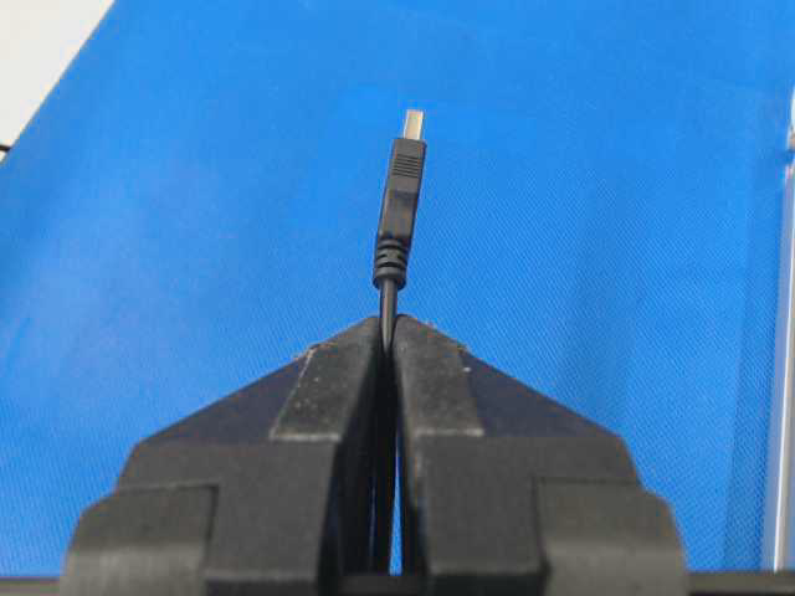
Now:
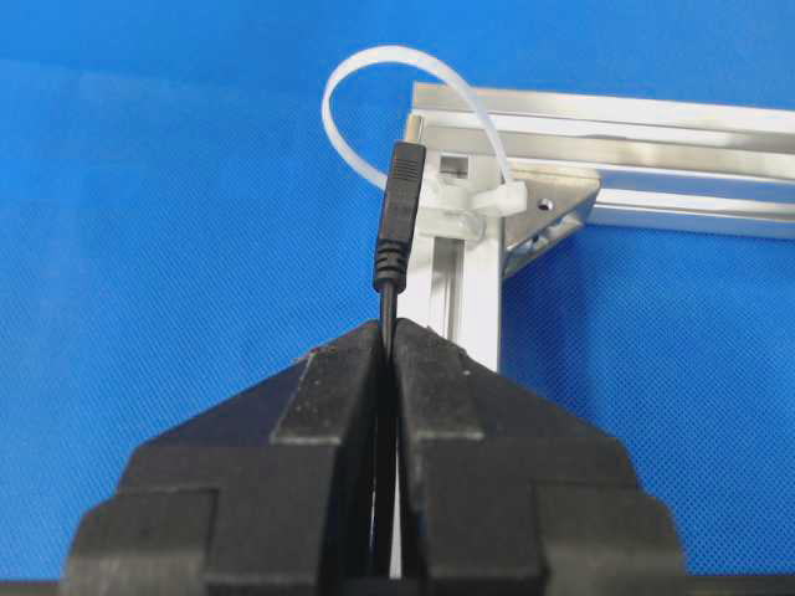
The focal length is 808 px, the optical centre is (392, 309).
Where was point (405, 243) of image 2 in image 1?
moved
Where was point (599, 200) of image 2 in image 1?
out of view
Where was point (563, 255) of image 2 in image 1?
out of view
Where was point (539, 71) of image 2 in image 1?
out of view
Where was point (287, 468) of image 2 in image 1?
on the gripper
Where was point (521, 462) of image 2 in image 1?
on the gripper
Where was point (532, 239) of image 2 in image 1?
out of view
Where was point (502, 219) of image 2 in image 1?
out of view
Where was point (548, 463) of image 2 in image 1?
on the gripper
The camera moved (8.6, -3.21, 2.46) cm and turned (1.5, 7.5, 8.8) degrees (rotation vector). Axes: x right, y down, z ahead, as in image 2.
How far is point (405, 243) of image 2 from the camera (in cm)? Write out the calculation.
Match in image 1: it moved, so can't triangulate
Depth: about 16.2 cm
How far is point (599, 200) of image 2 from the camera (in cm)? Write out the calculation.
Match in image 1: out of view, so can't triangulate
Depth: about 23.6 cm
